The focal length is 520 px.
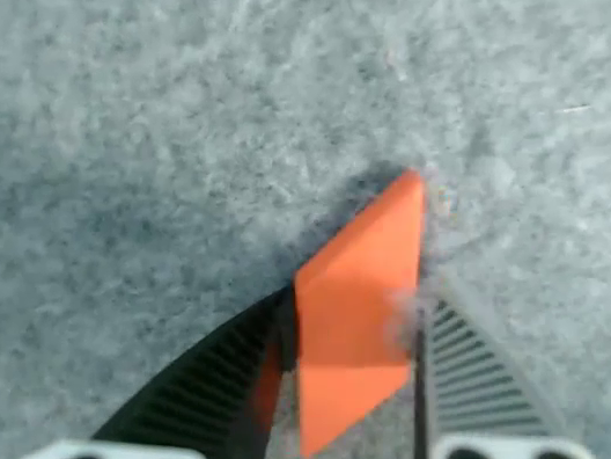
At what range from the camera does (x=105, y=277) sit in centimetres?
12.5

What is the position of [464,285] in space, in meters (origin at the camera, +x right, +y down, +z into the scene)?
(0.038, 0.014, 0.125)

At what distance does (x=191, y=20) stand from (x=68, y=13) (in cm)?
2.3

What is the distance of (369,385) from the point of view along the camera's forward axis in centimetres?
13.3

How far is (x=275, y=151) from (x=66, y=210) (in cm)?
4.8

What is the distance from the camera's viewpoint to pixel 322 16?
0.322 feet

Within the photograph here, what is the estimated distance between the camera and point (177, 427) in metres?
0.087

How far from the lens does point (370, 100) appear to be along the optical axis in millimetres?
105

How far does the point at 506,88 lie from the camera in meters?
0.103

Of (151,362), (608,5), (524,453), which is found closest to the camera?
(524,453)

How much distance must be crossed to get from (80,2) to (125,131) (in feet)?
0.082

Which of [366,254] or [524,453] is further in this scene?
[366,254]

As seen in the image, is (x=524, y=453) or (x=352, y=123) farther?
(x=352, y=123)

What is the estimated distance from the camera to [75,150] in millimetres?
111

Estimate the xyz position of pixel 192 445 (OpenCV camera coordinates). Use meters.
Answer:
(-0.018, 0.034, 0.084)

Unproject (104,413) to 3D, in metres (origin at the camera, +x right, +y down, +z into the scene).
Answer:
(-0.054, 0.049, 0.144)

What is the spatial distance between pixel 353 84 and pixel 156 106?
0.040 meters

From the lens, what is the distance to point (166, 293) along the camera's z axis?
0.127 m

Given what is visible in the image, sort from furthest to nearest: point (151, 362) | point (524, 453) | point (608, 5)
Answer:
point (151, 362) → point (608, 5) → point (524, 453)

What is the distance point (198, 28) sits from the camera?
0.328ft

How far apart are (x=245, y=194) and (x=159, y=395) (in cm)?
4.5

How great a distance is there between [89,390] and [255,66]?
0.095 metres

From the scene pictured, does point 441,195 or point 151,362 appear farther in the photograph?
point 151,362
